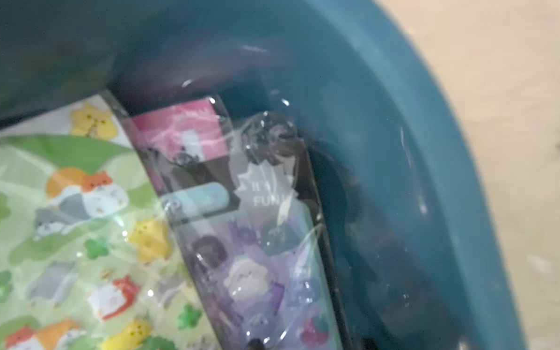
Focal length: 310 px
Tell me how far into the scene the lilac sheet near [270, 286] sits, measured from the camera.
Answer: It's 9.4 cm away.
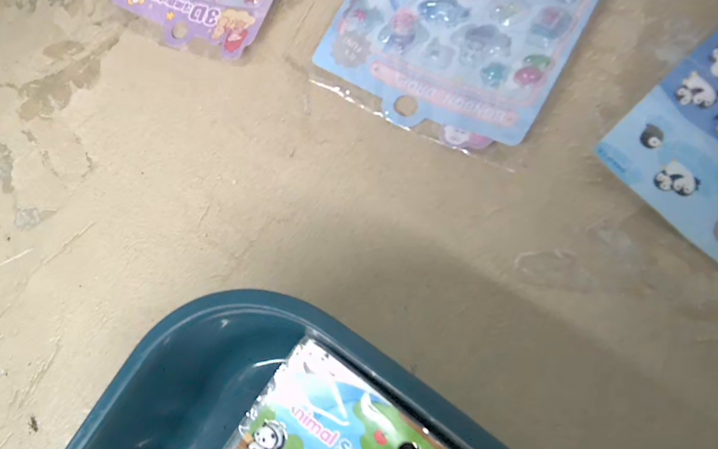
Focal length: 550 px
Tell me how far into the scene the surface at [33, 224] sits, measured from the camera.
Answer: It's 26.8 cm away.
